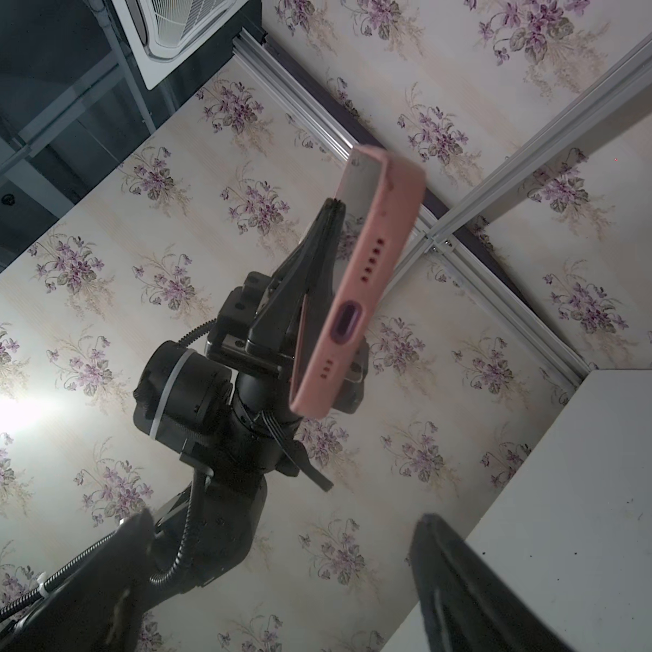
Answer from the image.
(1) Tell me the horizontal and vertical moves to align the end effector with the phone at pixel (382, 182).
Solution: right: 2.5 centimetres, up: 7.7 centimetres
(2) How far in front of the tool tip does the phone sit along the gripper's pointing direction, ignoring sideways offset?
Solution: 2.7 centimetres
